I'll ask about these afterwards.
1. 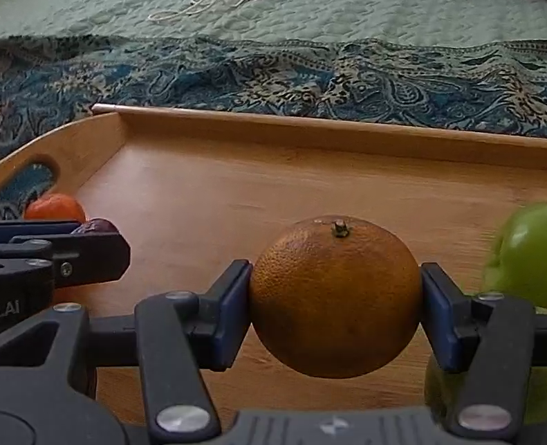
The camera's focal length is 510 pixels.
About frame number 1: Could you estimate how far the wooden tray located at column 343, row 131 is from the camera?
about 31.1 cm
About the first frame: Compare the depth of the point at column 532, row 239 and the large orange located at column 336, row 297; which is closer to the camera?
the large orange located at column 336, row 297
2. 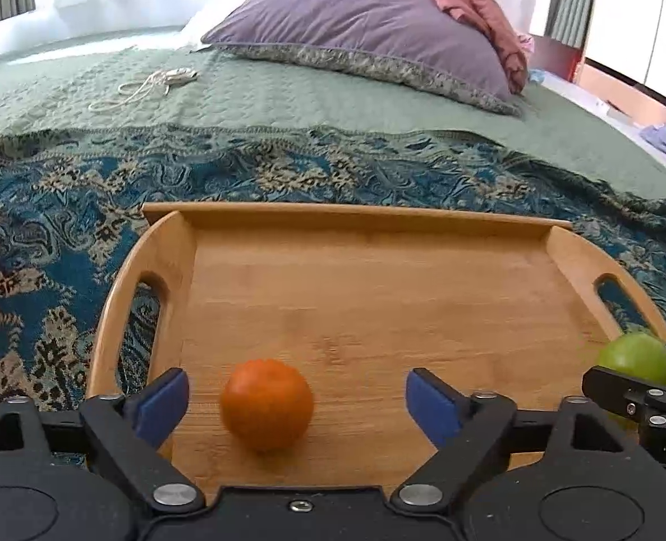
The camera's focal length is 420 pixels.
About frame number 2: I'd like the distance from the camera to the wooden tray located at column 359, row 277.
about 27.6 cm
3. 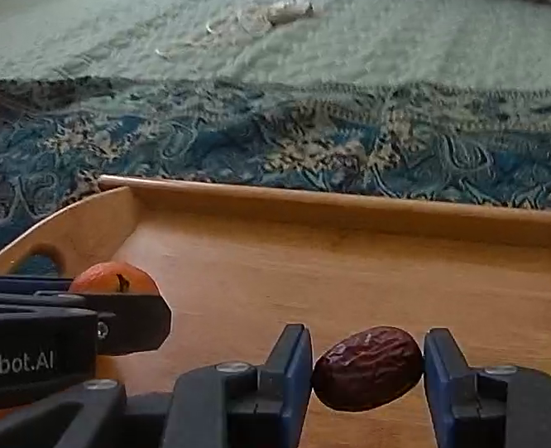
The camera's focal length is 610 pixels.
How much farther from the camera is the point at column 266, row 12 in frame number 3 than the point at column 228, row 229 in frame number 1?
55.2 cm
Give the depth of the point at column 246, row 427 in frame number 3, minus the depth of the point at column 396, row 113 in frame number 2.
-52.4 cm
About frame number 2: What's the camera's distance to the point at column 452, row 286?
about 28.3 cm
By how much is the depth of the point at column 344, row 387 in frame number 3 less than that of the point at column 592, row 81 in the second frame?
117.1 cm
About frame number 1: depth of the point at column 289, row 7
about 66.8 cm
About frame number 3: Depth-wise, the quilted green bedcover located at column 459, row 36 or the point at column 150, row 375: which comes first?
the point at column 150, row 375
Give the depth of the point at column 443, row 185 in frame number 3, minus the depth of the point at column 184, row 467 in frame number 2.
21.8 cm
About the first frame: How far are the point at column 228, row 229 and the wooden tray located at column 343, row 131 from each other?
about 9.7 cm
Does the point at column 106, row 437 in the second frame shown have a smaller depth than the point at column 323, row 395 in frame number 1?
yes
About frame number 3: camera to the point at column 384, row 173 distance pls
about 39.1 cm
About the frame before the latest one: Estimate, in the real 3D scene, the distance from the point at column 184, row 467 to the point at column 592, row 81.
about 178.6 cm
